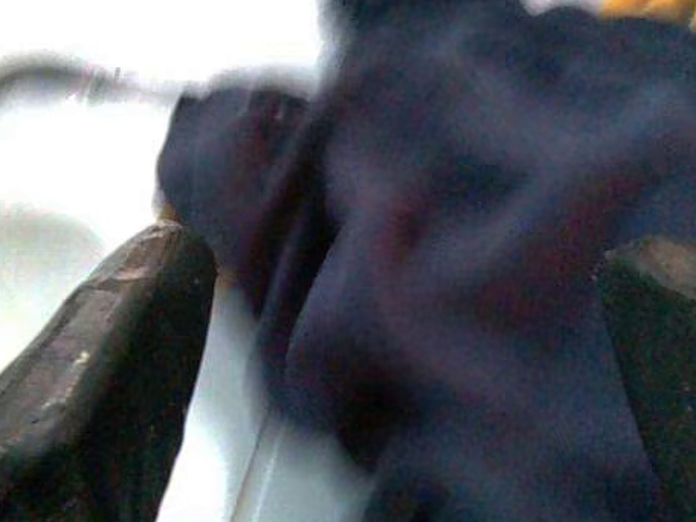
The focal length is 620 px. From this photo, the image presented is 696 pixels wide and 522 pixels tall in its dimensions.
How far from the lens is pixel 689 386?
7.7 centimetres

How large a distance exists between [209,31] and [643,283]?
256mm

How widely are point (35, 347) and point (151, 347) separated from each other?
0.040 feet

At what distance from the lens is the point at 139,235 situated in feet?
0.30

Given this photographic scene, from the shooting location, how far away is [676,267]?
8.2 centimetres

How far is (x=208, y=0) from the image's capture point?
1.001ft

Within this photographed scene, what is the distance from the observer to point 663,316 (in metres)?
0.08

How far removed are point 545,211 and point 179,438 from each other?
8.9 cm

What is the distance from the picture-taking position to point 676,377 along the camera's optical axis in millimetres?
80

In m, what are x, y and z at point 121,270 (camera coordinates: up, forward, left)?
(-0.001, 0.078, 0.028)

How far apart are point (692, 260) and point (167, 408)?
72mm

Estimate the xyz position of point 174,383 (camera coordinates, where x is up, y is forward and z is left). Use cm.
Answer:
(-1.6, 8.3, 2.3)

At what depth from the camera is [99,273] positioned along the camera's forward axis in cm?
7.8

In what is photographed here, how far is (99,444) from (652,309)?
0.231 ft

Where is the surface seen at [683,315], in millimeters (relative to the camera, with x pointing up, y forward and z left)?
(-7, 77, -42)

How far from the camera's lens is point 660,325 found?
8.3 cm

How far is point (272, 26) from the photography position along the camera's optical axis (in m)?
0.30
